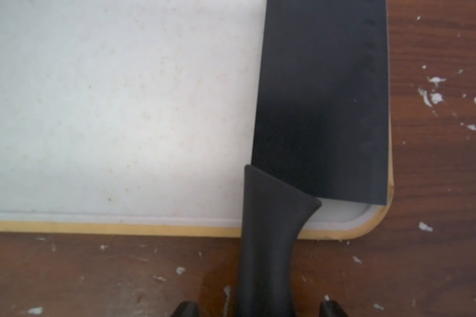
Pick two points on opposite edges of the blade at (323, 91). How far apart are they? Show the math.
True span ≈ 6.9 cm
Edges: (259, 90), (388, 93)
Apparent span = √((388 - 259)² + (93 - 90)²) = 129 px
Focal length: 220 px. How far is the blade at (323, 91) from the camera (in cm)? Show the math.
Depth = focal length · true span / apparent span = 220 · 6.9 / 129 = 11.8 cm
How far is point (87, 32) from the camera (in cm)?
11.8
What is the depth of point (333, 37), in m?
0.122
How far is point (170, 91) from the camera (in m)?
0.116
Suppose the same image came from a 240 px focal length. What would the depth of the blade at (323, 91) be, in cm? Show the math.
Depth = focal length · true span / apparent span = 240 · 6.9 / 129 = 12.8 cm
